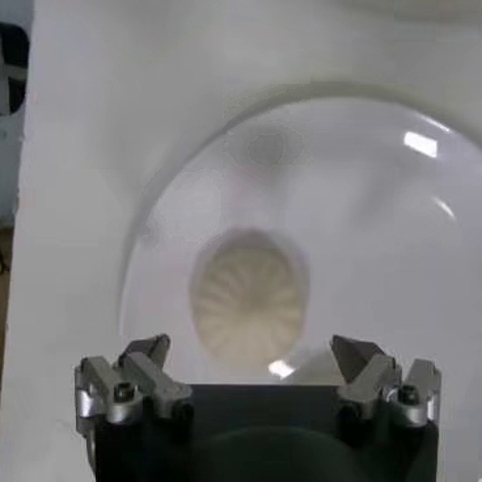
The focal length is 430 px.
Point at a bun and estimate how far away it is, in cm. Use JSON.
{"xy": [249, 295], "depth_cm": 27.3}
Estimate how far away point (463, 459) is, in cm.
32.5
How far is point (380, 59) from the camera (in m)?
0.329
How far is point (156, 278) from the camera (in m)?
0.302
